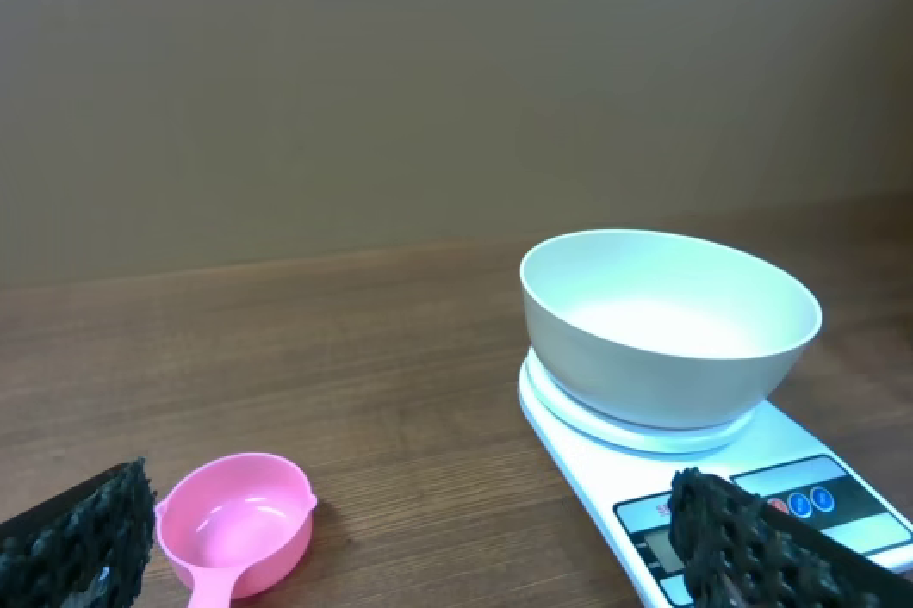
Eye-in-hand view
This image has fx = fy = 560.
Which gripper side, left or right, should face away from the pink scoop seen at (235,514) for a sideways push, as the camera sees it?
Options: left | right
right

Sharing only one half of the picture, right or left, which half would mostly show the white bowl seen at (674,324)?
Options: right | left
right

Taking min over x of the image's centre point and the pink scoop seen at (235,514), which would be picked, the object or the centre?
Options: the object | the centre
the object

